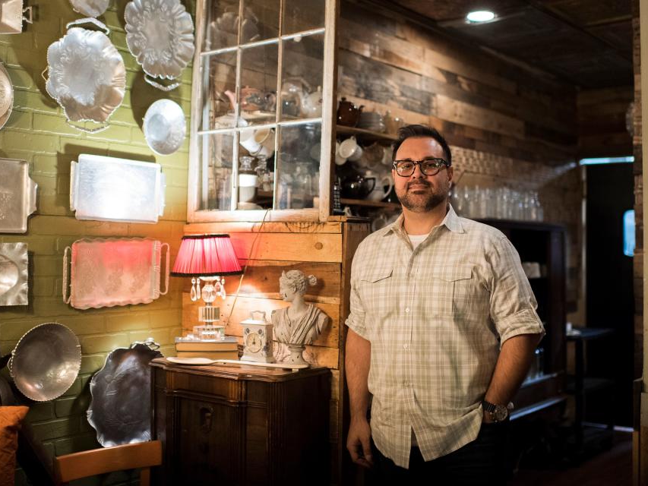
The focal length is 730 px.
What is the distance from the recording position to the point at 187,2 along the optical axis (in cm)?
394

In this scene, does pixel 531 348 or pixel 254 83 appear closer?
pixel 531 348

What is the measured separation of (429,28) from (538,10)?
756mm

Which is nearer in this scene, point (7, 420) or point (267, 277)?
point (7, 420)

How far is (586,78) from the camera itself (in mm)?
6354

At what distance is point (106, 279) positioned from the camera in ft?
11.8

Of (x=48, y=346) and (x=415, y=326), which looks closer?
(x=415, y=326)

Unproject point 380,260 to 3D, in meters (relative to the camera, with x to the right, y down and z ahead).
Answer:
(0.20, 0.06, 2.63)

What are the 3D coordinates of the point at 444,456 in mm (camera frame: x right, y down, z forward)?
(392, 691, 2363)

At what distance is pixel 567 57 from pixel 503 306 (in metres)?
3.98

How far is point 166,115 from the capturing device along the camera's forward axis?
12.6 ft

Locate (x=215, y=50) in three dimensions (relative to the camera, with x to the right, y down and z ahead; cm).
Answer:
(-58, -104, 392)

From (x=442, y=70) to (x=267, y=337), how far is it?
107 inches

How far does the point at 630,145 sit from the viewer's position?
6.28 meters

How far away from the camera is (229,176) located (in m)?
3.83

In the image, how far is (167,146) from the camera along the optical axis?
151 inches

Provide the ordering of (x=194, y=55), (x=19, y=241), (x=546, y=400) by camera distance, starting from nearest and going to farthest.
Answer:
(x=19, y=241) → (x=194, y=55) → (x=546, y=400)

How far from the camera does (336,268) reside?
10.8 feet

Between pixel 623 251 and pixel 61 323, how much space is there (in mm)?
5067

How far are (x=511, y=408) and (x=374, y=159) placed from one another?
6.72ft

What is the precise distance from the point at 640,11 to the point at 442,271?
98 cm

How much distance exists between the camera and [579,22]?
4827 mm

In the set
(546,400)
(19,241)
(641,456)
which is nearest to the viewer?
(641,456)
